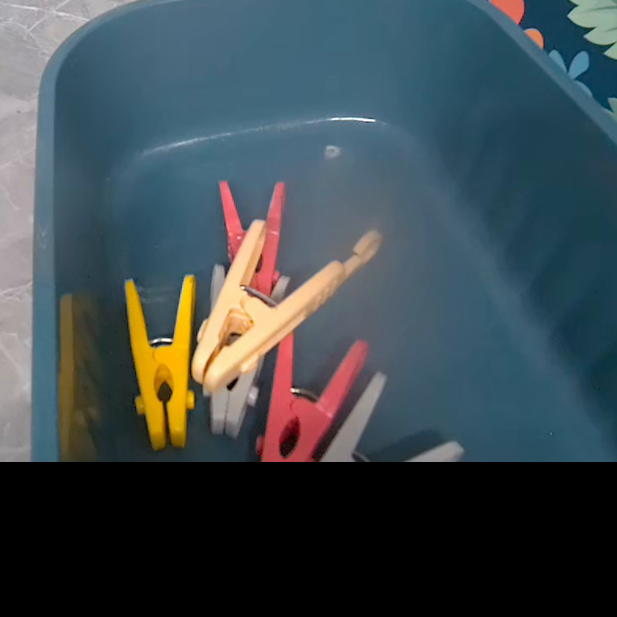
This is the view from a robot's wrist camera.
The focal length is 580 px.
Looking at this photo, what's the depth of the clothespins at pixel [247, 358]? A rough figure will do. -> 8 inches
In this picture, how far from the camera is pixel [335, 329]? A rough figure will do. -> 9 inches
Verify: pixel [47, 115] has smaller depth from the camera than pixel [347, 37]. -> yes
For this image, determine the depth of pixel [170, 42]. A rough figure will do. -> 9 inches
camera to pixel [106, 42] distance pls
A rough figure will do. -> 9 inches
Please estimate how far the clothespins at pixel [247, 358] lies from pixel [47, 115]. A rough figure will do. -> 4 inches
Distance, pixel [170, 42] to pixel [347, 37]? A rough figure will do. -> 3 inches
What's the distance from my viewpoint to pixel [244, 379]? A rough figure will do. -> 8 inches
